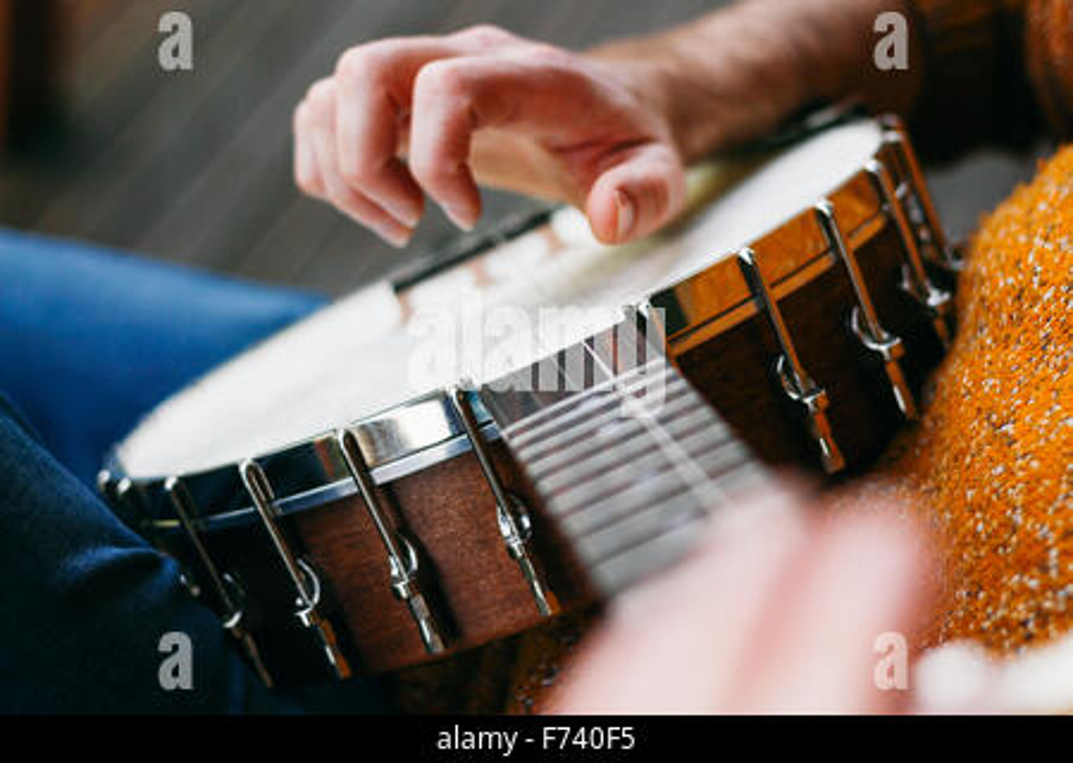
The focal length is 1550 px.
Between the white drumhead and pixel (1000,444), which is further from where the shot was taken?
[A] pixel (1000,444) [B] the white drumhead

B

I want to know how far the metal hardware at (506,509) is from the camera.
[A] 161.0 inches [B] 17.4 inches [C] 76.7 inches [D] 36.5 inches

B

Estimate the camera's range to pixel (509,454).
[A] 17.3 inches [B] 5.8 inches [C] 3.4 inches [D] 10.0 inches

A

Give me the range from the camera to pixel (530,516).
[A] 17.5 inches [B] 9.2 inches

A

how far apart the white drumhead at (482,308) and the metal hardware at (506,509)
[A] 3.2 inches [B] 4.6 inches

B

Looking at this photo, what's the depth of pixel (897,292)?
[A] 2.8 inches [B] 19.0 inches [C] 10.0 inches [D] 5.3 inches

B

